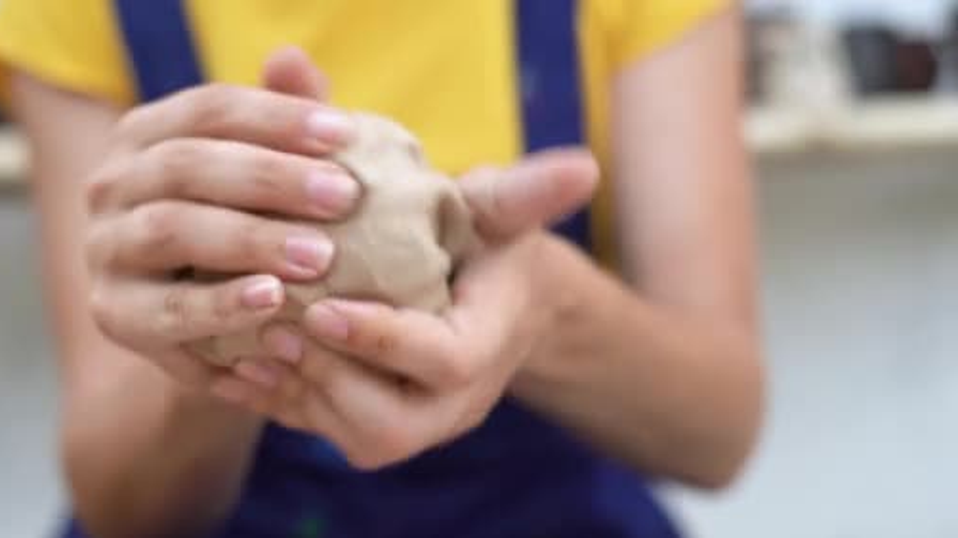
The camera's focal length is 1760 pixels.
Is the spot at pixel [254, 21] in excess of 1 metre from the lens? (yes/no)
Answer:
no
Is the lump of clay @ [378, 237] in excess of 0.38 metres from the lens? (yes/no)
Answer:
yes
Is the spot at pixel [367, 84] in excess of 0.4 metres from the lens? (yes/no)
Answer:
yes
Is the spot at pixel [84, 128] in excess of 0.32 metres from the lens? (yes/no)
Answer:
yes
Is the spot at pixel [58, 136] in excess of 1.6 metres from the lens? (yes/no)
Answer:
no
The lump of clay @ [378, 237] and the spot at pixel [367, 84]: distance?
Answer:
about 7.4 inches
